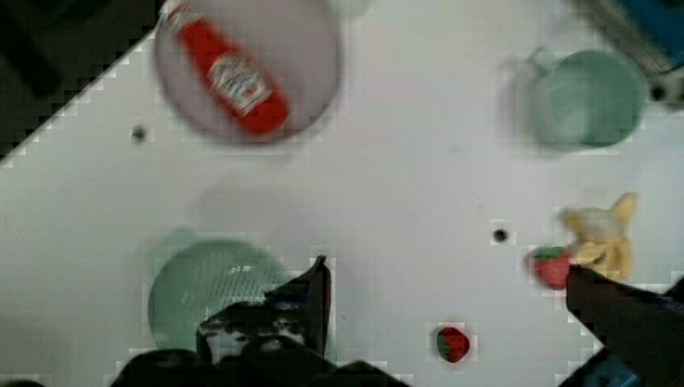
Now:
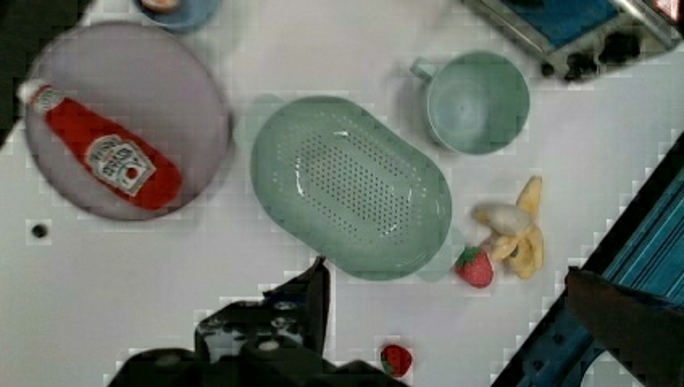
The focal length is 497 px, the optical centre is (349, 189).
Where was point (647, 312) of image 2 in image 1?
on the gripper
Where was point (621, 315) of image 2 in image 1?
on the gripper
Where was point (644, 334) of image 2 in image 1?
on the gripper
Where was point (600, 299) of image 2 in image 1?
on the gripper
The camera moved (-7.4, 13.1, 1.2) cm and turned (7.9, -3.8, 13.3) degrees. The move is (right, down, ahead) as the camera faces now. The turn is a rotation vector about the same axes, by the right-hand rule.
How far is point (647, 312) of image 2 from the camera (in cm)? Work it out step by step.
Match in image 1: it moves with the camera, so can't triangulate
Estimated depth ≈ 12.7 cm
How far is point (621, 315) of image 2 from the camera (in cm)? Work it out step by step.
Match in image 1: it moves with the camera, so can't triangulate
Estimated depth ≈ 13.9 cm
